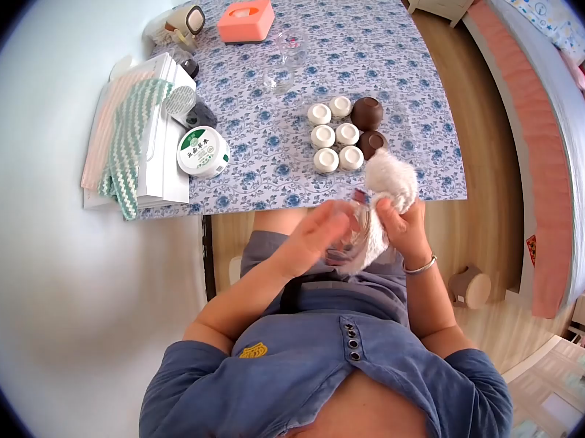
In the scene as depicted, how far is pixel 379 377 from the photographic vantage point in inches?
5.92

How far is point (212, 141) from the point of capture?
36.9 centimetres

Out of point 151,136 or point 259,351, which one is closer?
point 259,351

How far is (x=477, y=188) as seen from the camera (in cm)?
106.9

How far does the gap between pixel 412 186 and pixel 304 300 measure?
24.3cm

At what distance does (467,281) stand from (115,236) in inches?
60.76

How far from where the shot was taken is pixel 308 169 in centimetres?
41.1

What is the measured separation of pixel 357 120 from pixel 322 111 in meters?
0.071

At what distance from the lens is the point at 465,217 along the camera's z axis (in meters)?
1.038

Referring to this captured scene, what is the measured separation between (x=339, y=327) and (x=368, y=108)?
365 mm

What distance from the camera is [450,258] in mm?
1035

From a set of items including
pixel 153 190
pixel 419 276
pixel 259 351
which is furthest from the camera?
pixel 153 190

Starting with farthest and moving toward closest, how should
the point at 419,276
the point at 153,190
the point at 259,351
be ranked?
the point at 153,190 → the point at 419,276 → the point at 259,351

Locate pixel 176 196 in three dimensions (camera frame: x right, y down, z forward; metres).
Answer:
(-0.223, -0.044, 0.390)

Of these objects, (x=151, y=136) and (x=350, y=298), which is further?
(x=350, y=298)

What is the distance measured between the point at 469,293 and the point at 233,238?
4.042 feet

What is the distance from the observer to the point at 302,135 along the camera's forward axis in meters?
0.411

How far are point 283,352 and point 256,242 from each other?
288mm

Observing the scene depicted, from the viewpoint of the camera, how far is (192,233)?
87.9 centimetres

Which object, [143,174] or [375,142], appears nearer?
[143,174]

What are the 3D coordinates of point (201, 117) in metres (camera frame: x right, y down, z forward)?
(-0.183, -0.202, 0.388)

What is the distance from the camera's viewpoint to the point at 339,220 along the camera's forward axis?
0.798ft

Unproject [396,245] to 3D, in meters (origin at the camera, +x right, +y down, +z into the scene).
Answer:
(0.128, 0.033, 0.255)
